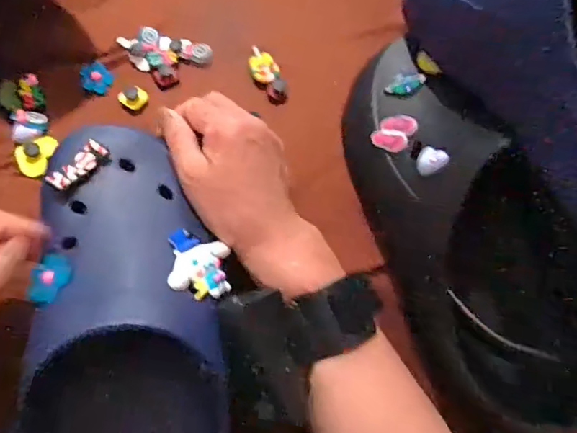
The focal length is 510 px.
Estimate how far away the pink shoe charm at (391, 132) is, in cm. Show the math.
Opposite edges: (371, 134), (415, 134)
Real span ≈ 3.0 cm
Span in the image = 415 - 371 = 44 px
Depth = focal length · real span / span in the image = 510 · 3.0 / 44 = 34.8 cm
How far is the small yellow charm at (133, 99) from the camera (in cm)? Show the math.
Opposite edges: (117, 98), (149, 98)
Real span ≈ 2.5 cm
Span in the image = 149 - 117 = 32 px
Depth = focal length · real span / span in the image = 510 · 2.5 / 32 = 39.8 cm
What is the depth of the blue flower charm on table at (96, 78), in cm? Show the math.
Opposite edges: (96, 61), (96, 96)
Real span ≈ 2.8 cm
Span in the image = 96 - 61 = 35 px
Depth = focal length · real span / span in the image = 510 · 2.8 / 35 = 40.8 cm
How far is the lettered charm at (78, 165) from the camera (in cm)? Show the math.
Opposite edges: (52, 187), (104, 146)
Real span ≈ 4.1 cm
Span in the image = √((104 - 52)² + (187 - 146)²) = 66 px
Depth = focal length · real span / span in the image = 510 · 4.1 / 66 = 31.7 cm
